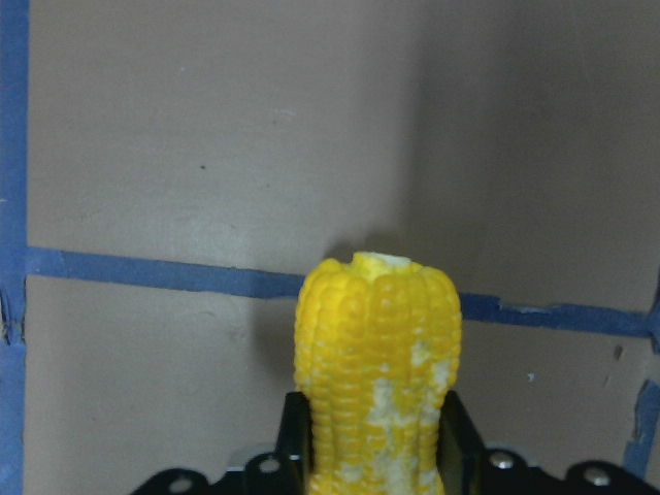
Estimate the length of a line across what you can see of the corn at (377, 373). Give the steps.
Real size ≈ 4.5 cm
Opposite edges: (295, 373), (455, 373)
Apparent size = 455 − 295 = 160 px
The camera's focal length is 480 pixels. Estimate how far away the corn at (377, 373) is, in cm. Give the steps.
Distance from the camera = focal length × real size ÷ apparent size = 480 × 4.5 ÷ 160 = 13.5 cm
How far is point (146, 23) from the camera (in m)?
0.159
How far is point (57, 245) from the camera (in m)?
0.169
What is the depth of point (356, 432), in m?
0.130
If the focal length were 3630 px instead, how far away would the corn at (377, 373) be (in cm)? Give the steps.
Distance from the camera = focal length × real size ÷ apparent size = 3630 × 4.5 ÷ 160 = 102.1 cm
